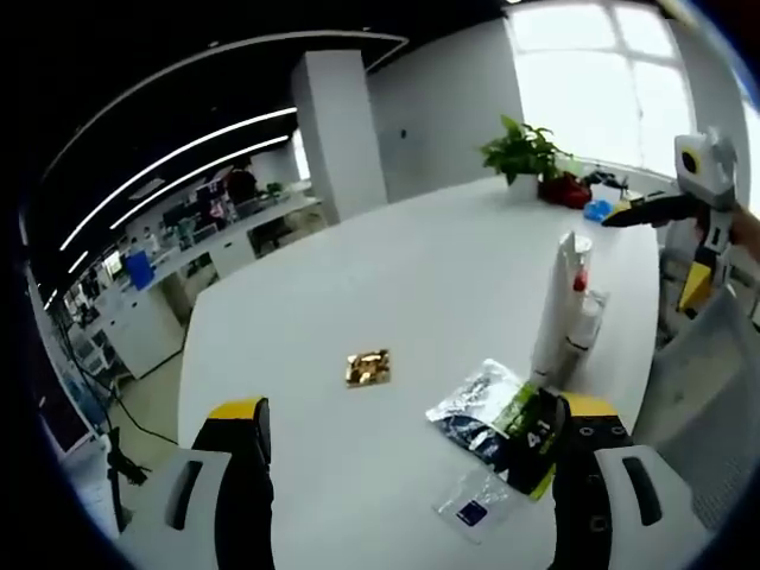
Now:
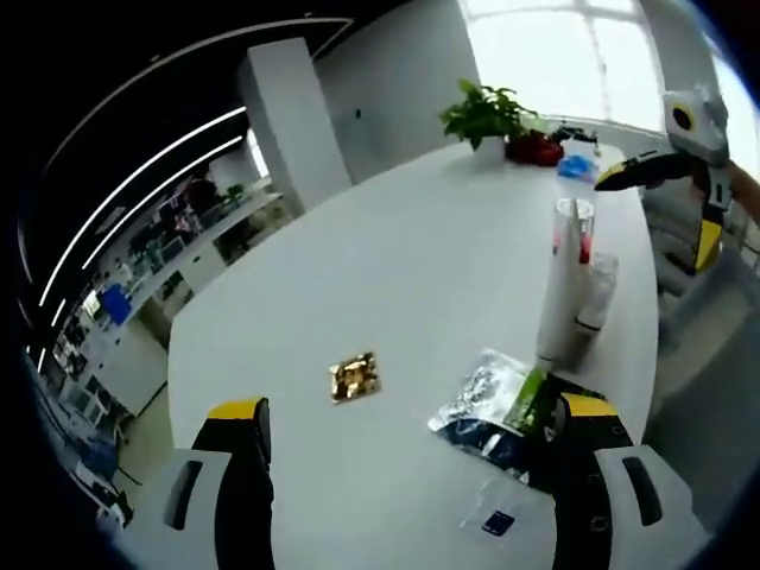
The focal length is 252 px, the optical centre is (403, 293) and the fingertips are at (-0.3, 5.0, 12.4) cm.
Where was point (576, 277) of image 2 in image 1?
[569, 301]
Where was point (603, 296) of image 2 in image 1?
[592, 319]
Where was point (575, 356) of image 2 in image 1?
[564, 375]
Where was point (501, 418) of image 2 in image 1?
[491, 420]
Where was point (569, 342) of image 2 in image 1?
[561, 360]
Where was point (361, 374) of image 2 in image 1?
[375, 366]
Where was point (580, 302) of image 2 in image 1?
[571, 323]
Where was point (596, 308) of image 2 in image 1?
[585, 330]
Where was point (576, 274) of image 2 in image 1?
[569, 299]
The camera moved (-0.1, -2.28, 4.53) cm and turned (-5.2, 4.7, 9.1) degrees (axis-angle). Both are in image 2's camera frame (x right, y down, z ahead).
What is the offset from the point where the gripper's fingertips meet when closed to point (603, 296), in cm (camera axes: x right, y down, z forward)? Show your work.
Match in image 1: (592, 319)
Lens distortion: too large to triangulate
Depth ≈ 15.7 cm
Right of the camera ≈ 16.2 cm
Down from the camera ≈ 0.2 cm
From the fingertips = (right, down, depth) - fingertips = (16.2, 0.2, 15.7) - (-0.3, 5.0, 12.4) = (16.5, -4.8, 3.3) cm
Would closing now pinch that exact spot? no
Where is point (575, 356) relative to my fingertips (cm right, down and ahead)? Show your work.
Match in image 1: (564, 375)
Lens distortion: significant, but it mostly cancels in the depth
Corrected for the turn = (564, 375) rotated by (5.2, -4.7, -9.1) degrees = (542, 324)
Parallax in x = 542 - 575 = -33 px
Pixels from centre = 542 - 403 = 139 px
Depth = (focal length * move right - pixels from centre * move ahead) / parallax = (252 * (-0.1) - 139 * 4.53) / (-33) = (-25.2 - 629.67) / (-33) = -654.87 / (-33) = 19.8 cm
Right of the camera ≈ 16.6 cm
Down from the camera ≈ 6.1 cm
From the fingertips = (right, down, depth) - fingertips = (16.6, 6.1, 19.8) - (-0.3, 5.0, 12.4) = (16.9, 1.1, 7.4) cm
Would closing now pinch that exact spot? no
